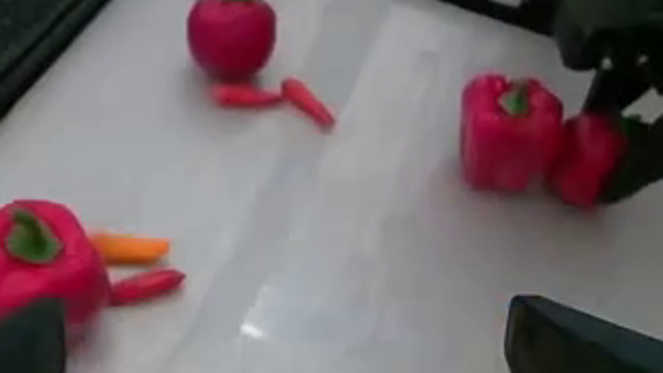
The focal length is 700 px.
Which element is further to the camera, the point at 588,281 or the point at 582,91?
the point at 582,91

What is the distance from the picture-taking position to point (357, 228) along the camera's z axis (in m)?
0.478

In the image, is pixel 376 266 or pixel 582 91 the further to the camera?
pixel 582 91

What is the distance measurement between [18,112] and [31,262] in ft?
0.646

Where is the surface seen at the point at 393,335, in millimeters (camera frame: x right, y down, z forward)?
(36, 91, 430)

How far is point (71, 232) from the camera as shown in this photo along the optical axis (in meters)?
0.345

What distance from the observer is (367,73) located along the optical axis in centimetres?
58.6

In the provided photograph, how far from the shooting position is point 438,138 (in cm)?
55.3

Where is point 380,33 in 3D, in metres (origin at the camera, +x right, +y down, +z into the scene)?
(0.040, -0.133, 0.625)

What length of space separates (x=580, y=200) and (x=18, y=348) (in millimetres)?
482

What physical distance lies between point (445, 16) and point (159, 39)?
0.860 ft

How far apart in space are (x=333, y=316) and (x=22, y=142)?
245mm

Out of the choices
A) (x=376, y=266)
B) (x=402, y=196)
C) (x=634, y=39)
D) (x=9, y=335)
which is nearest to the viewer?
(x=9, y=335)

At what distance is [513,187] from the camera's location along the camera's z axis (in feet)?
1.691

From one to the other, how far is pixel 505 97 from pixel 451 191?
7.6cm

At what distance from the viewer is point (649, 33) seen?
1.373 feet

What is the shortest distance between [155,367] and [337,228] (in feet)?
0.518

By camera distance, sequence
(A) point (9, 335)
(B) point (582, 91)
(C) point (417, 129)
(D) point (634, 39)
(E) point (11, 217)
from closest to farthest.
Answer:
(A) point (9, 335), (E) point (11, 217), (D) point (634, 39), (C) point (417, 129), (B) point (582, 91)

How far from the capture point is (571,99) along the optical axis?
0.618 m

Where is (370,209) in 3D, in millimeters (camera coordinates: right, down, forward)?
(25, 16, 492)

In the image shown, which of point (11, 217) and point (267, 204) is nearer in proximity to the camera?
point (11, 217)

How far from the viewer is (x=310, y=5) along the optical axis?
631 mm

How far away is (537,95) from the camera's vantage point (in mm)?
495
